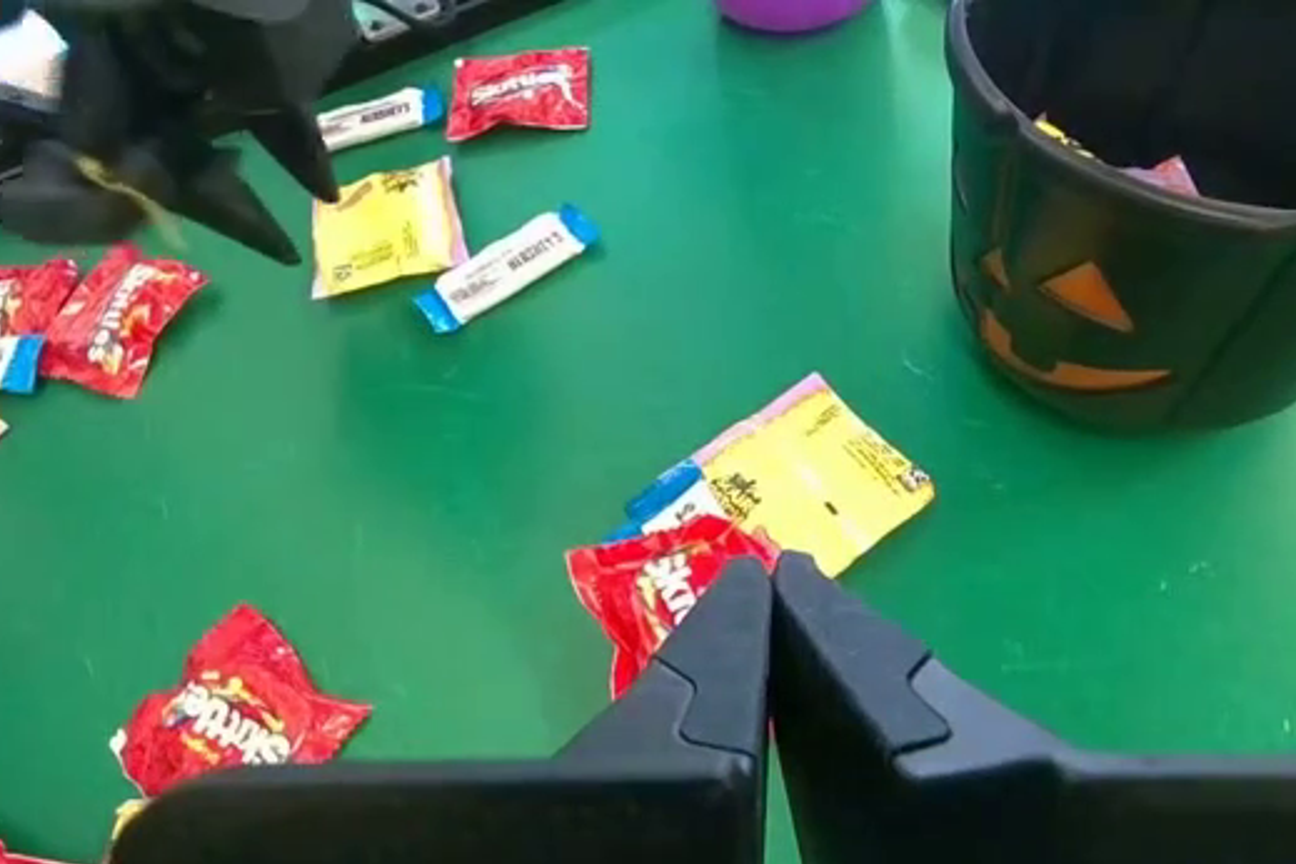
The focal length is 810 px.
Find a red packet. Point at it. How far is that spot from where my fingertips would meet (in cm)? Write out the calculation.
Where the fingertips would meet: pixel (775, 589), depth ≈ 10.9 cm
Red packet: pixel (523, 88), depth ≈ 47.3 cm
Forward = object depth - fingertip depth = 47.3 - 10.9 = 36.4 cm
Right of the fingertips ≈ -11.3 cm
Down from the fingertips ≈ -23.1 cm
Straight-line distance = √(forward² + right² + down²) = √(36.4² + (-11.3)² + (-23.1)²) = 44.6 cm
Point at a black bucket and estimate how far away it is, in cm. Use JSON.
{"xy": [1172, 310], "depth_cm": 23.4}
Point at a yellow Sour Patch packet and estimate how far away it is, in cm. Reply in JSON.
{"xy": [817, 488], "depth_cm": 31.8}
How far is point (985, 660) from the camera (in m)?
0.284
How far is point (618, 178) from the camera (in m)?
0.436
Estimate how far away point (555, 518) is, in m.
0.336
